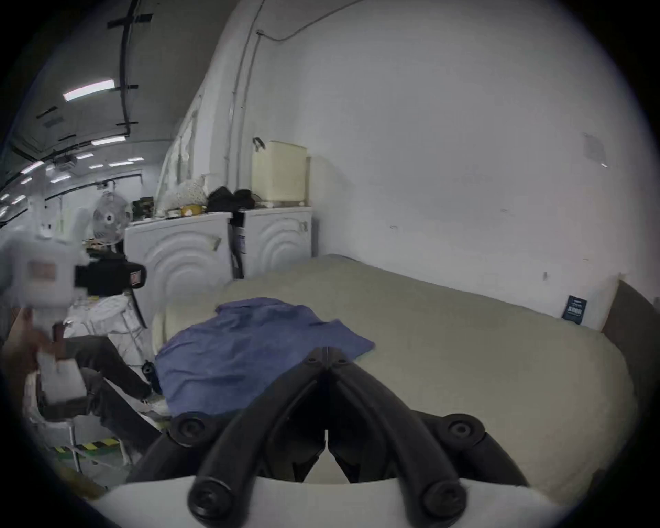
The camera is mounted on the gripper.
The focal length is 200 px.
Range to the spot at pixel (x=314, y=230) (metres)? Round it.
1.6 m.
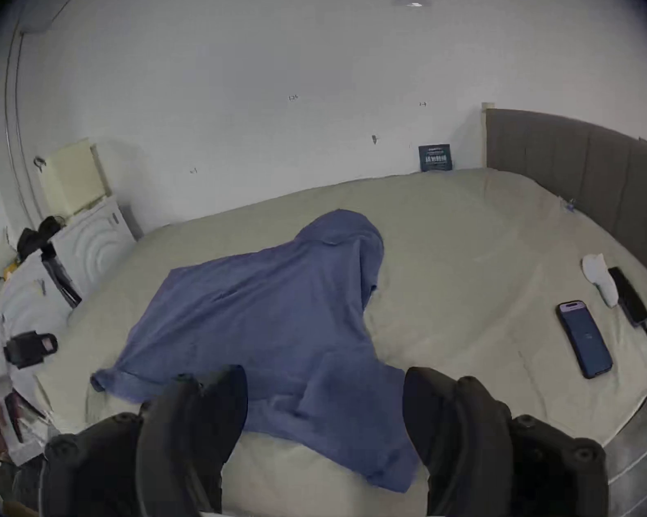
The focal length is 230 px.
Range to the spot at pixel (x=229, y=354) (metres)? Round it.
0.3 m.
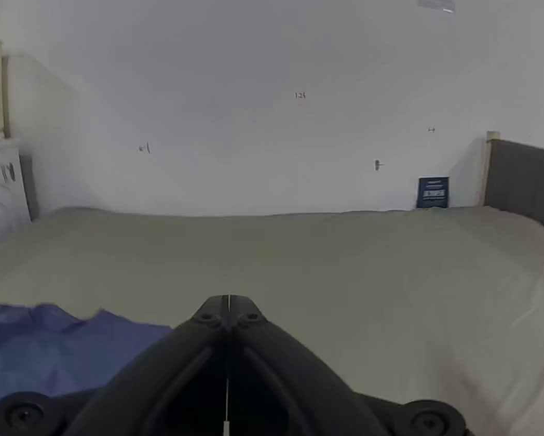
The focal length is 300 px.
Range to the spot at pixel (x=140, y=305) (metres)? Round it.
0.6 m.
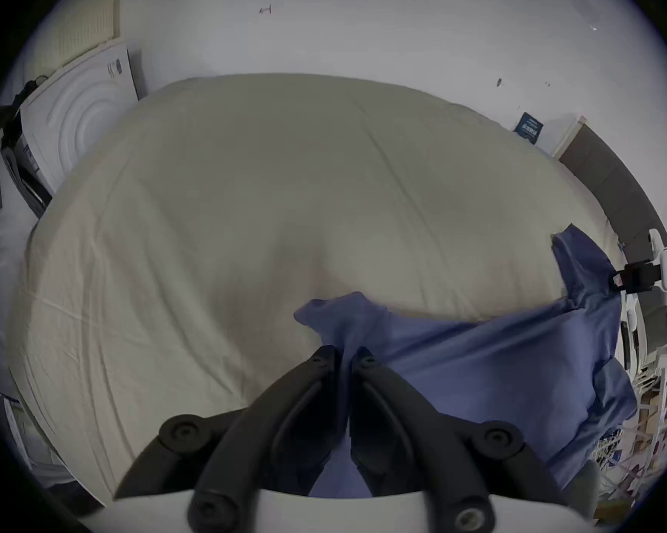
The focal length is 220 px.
Range to the spot at pixel (x=493, y=178) (metres)? Round it.
0.3 m.
